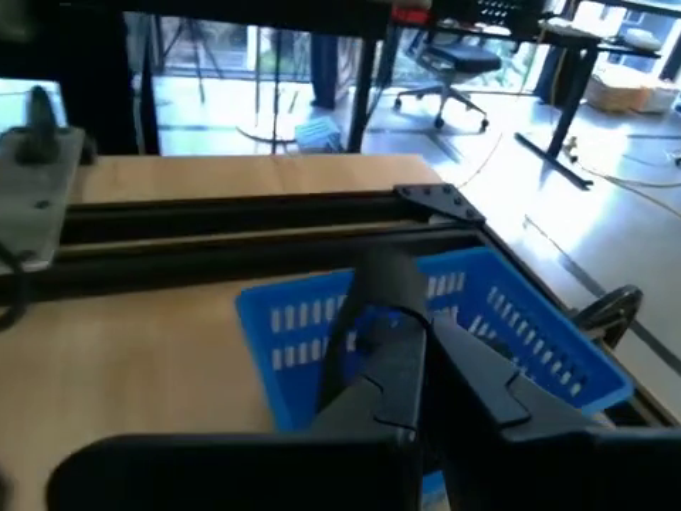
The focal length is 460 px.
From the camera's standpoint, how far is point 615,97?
143.61 inches

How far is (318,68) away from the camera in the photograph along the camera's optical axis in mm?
2852

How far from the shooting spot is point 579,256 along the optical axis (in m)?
1.979

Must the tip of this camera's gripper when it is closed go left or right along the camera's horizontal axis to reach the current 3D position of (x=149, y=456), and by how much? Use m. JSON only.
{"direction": "left", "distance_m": 0.035}

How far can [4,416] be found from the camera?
0.219 m

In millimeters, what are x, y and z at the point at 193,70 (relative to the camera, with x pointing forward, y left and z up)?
(3095, 946, 1205)

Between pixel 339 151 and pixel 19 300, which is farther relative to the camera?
pixel 339 151

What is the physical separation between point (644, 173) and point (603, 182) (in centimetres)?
42.1

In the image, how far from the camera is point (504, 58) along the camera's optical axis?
3.192 metres

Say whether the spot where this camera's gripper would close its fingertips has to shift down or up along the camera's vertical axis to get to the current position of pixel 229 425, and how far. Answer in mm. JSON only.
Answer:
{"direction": "down", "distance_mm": 62}

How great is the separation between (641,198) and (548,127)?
3.121 feet

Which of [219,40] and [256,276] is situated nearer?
[256,276]

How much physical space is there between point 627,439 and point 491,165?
9.377 ft

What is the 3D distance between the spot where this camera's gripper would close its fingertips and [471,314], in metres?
0.181

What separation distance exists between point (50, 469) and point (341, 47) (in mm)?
2913

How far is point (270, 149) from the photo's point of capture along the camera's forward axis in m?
2.348

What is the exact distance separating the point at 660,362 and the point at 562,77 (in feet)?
7.187

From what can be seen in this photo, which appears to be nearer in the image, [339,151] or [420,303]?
[420,303]

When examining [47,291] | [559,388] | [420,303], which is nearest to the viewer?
[420,303]

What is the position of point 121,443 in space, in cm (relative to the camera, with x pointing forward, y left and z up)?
(3.5, 1.6, -1.4)

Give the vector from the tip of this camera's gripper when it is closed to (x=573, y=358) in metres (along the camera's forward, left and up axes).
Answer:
(0.109, -0.093, -0.032)

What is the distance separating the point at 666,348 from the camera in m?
1.542

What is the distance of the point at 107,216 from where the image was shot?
1.034 feet

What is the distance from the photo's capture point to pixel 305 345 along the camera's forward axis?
0.244 metres

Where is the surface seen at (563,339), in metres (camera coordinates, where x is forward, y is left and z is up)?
(0.222, -0.112, -0.042)

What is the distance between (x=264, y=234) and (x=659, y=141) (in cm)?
412.4

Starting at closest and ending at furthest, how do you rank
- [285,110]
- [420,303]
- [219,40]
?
1. [420,303]
2. [285,110]
3. [219,40]
